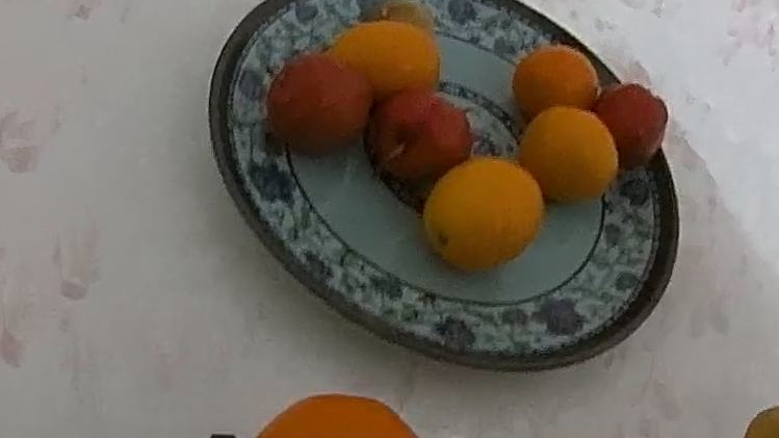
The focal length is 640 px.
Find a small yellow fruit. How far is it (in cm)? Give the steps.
Location: (482, 216)
Endpoints: (444, 175), (521, 251)
Size in the image = sqrt((521 - 444)^2 + (251 - 175)^2) = 108 px
True size ≈ 3.3 cm
Distance = focal length * true size / size in the image = 640 * 3.3 / 108 = 19.6 cm
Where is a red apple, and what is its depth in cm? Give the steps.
Location: (418, 132)
Endpoints: (370, 151), (467, 119)
Size in the image = sqrt((467 - 370)^2 + (151 - 119)^2) = 102 px
True size ≈ 3.3 cm
Distance = focal length * true size / size in the image = 640 * 3.3 / 102 = 20.7 cm
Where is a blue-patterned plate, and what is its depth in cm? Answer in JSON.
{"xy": [348, 235], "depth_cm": 19.7}
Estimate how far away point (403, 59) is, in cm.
20.2
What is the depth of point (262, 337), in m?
0.183
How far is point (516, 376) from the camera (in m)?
0.194
